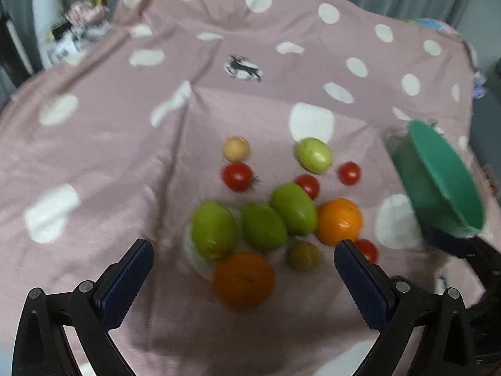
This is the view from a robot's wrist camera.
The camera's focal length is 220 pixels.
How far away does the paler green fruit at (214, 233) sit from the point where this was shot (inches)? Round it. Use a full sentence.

The camera is separated from the paler green fruit at (214, 233) by 6 inches.

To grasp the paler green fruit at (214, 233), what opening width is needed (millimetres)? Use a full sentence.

Measured across, the paler green fruit at (214, 233) comes to 34 millimetres.

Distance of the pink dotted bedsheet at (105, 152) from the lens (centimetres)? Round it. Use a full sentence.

The range from the camera to the pink dotted bedsheet at (105, 152) is 20 centimetres.

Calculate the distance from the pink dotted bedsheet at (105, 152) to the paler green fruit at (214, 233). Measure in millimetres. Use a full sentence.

Measured in 3D, the distance from the pink dotted bedsheet at (105, 152) to the paler green fruit at (214, 233) is 157 millimetres.

